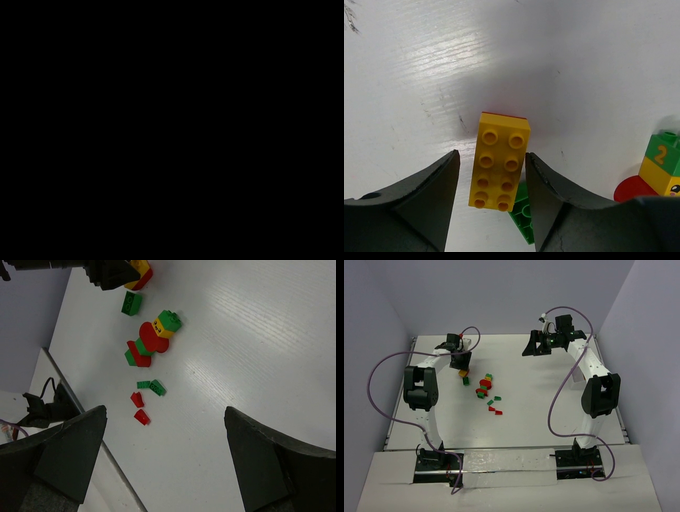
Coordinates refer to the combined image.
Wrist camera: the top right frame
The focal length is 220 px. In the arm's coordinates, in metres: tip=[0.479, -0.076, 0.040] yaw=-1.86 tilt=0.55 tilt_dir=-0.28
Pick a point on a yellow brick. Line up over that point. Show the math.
Yellow brick: at (501, 162)
Going straight down, the gripper lands at: (491, 155)
Offset right in the image: about 0.006 m
Offset up in the image: about 0.000 m
Image right, in the arm's axes = (cos(yaw), sin(yaw)) = (cos(-1.86), sin(-1.86)) = (-0.285, -0.958)
Image up, in the arm's axes = (-sin(yaw), cos(yaw)) = (0.958, -0.285)
Move = offset right * image right + offset up * image up = 0.006 * (-0.285, -0.958) + 0.000 * (0.958, -0.285) = (-0.002, -0.006) m
Goal = tip + move = (0.479, -0.076) + (-0.002, -0.006) = (0.477, -0.082) m
Length of the move = sqrt((-0.002)^2 + (-0.006)^2) = 0.006 m
Lined up already (within 0.02 m)? 0.006 < 0.02, so yes
